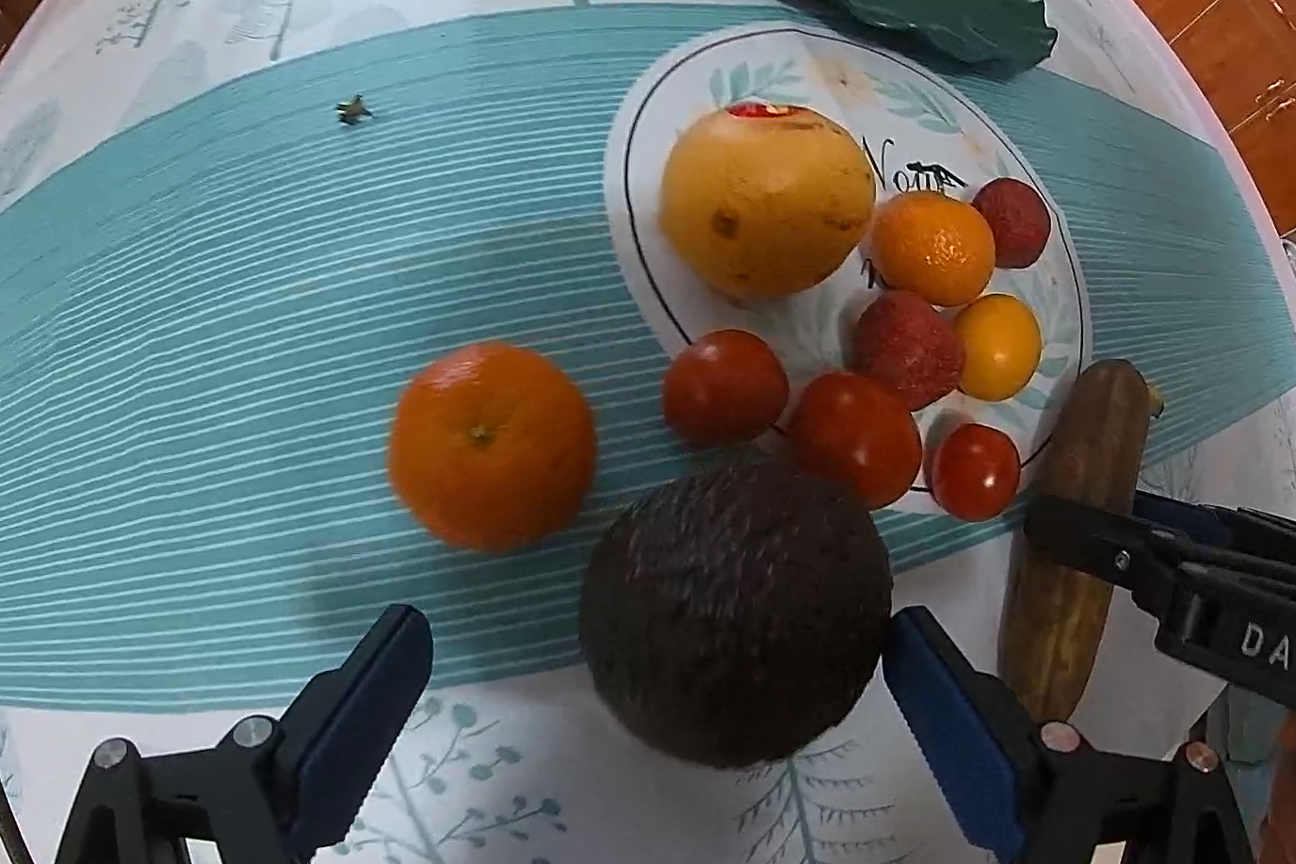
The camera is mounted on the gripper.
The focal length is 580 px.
Looking at the mandarin at (494, 442), how wide is it, in centimeters? Roughly is fine. Answer in JSON.
=> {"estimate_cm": 4}
What's the z-distance of the large yellow fruit at (768, 202) from the camera, in centimeters? Roughly is fine. Answer in JSON.
=> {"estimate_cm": 12}
If you stretched a string from the large yellow fruit at (768, 202) straight to the dark avocado at (735, 616), how long would it be, in centimeters? Roughly is fine. Answer in JSON.
=> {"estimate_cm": 9}
